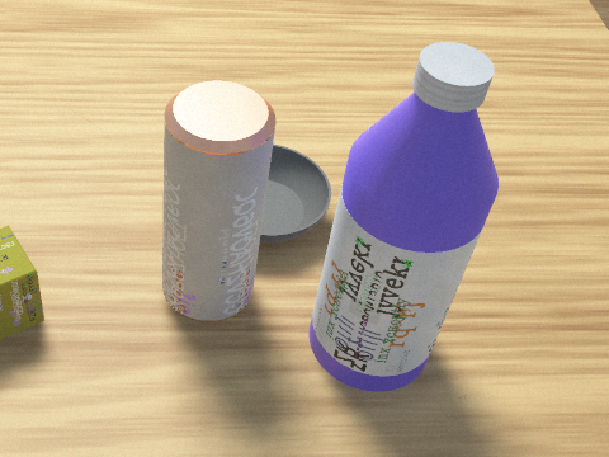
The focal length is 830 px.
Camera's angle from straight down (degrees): 44°
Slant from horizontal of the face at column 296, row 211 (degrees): 1°
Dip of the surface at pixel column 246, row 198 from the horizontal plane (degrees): 90°
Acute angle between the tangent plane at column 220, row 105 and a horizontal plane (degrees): 0°
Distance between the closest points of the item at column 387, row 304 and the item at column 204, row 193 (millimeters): 37 millimeters
